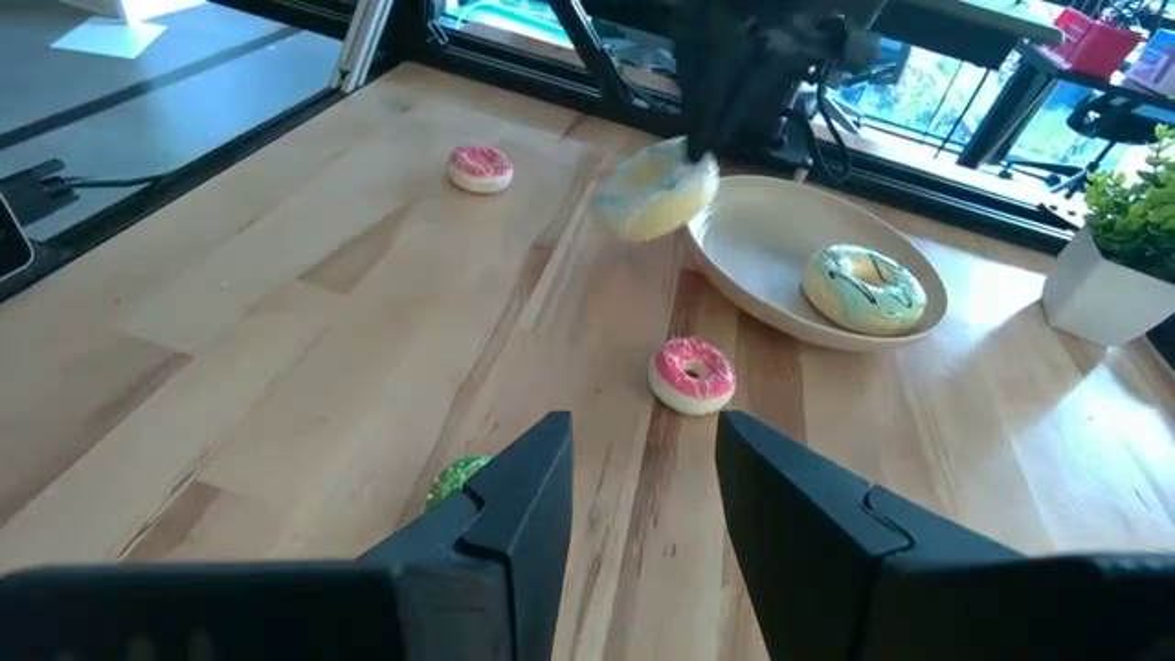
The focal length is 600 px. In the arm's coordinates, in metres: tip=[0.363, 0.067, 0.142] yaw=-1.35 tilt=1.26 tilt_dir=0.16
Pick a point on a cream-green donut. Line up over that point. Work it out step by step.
Cream-green donut: pixel (865, 291)
Where the gripper would land: below the picture
Gap right in the picture ≈ 0.188 m
Gap up in the picture ≈ 0.249 m
Picture right, in the arm's axes = (cos(yaw), sin(yaw)) = (cos(-1.35), sin(-1.35)) = (0.219, -0.976)
Picture up, in the arm's axes = (-sin(yaw), cos(yaw)) = (0.976, 0.219)
Move = gap right × picture right + gap up × picture up = 0.188 × (0.219, -0.976) + 0.249 × (0.976, 0.219) = (0.284, -0.129) m
New position = tip + move = (0.363, 0.067) + (0.284, -0.129) = (0.647, -0.062) m
Length of the move = √(0.284² + (-0.129)²) = 0.312 m
Lined up before moving (within 0.02 m)? 0.312 ≥ 0.02, so no
